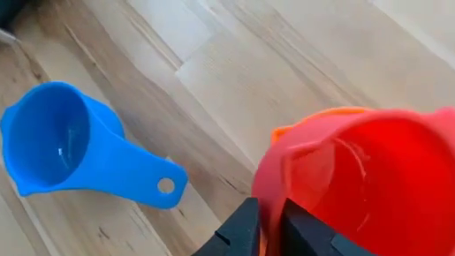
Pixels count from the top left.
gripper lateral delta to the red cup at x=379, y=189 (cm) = 5.9 right
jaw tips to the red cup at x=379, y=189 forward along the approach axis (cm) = 3.3
